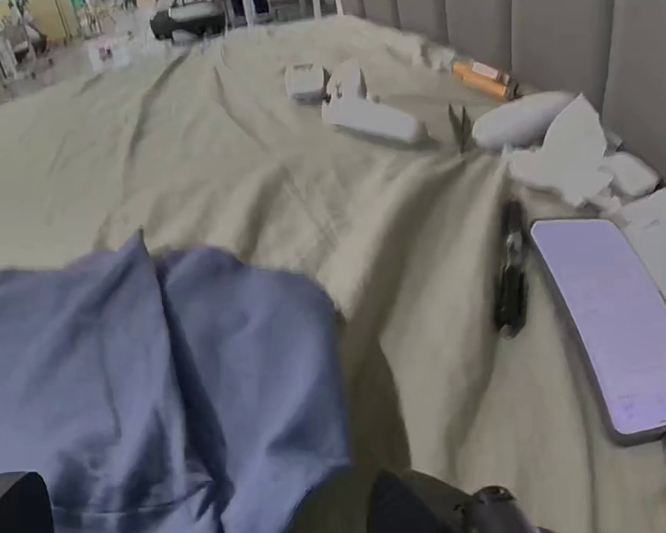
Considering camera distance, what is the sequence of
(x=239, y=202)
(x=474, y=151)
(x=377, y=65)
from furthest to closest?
1. (x=377, y=65)
2. (x=474, y=151)
3. (x=239, y=202)

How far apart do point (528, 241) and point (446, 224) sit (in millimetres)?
60

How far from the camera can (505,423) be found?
186 mm

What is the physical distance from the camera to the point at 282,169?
361 millimetres

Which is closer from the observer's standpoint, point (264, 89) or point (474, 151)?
point (474, 151)

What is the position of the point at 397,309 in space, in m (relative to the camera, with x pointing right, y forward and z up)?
(0.037, 0.237, -0.023)

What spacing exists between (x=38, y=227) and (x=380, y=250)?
0.989ft

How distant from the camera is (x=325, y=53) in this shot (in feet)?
2.146

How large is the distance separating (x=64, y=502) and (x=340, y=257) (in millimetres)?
204

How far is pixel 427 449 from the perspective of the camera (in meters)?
0.175

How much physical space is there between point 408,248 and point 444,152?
149mm

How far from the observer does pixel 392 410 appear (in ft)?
0.624

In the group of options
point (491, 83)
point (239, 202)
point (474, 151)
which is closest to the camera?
point (239, 202)

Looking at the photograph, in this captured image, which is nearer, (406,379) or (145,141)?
(406,379)

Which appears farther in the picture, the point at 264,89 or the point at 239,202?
the point at 264,89

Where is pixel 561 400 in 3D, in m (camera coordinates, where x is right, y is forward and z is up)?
(0.120, 0.193, -0.063)

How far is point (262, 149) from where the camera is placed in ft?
1.295

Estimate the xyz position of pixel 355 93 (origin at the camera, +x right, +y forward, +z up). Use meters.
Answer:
(0.029, 0.406, 0.171)

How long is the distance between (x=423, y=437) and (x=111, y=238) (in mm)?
264

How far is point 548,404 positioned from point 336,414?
11.4 cm

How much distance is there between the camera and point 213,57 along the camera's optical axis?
73.2cm

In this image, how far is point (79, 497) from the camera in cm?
13.0

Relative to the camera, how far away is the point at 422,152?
378mm
